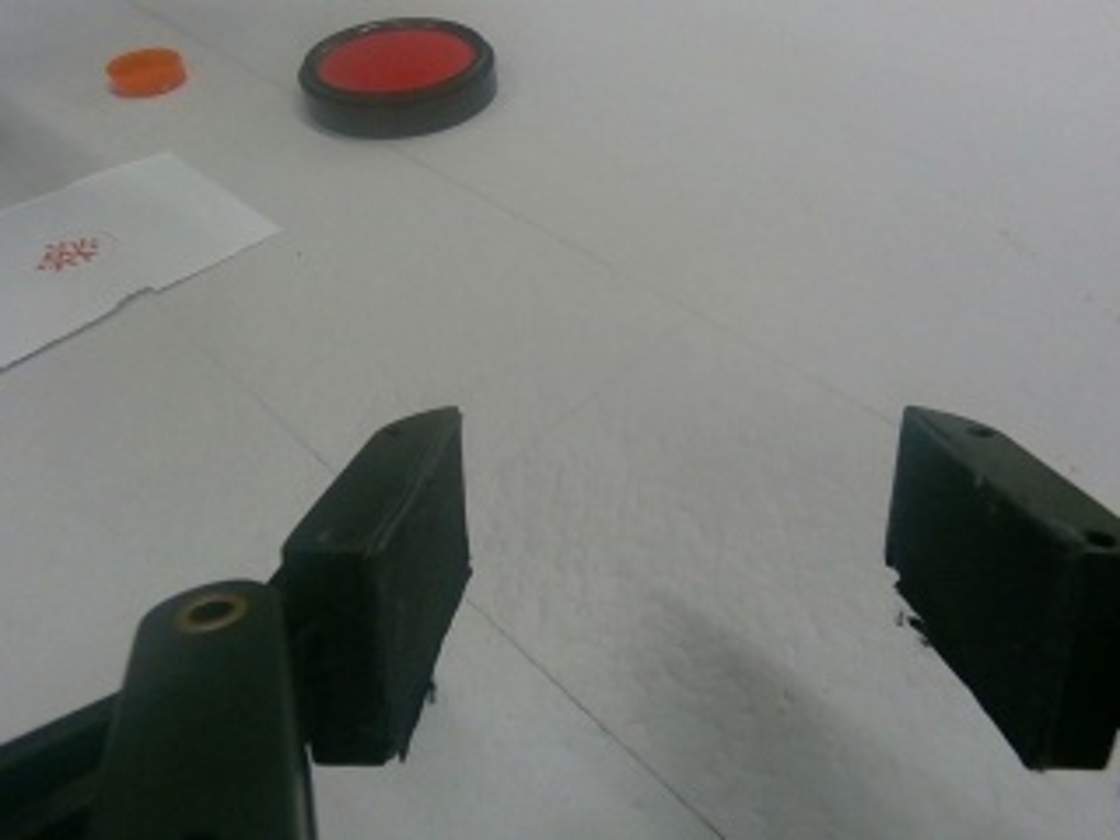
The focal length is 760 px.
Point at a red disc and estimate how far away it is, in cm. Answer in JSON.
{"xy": [393, 61], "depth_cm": 27.0}
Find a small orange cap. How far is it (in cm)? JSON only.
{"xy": [145, 71], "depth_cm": 28.0}
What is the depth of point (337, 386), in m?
0.179
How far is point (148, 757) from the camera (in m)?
0.051
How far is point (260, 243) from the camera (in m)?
0.218
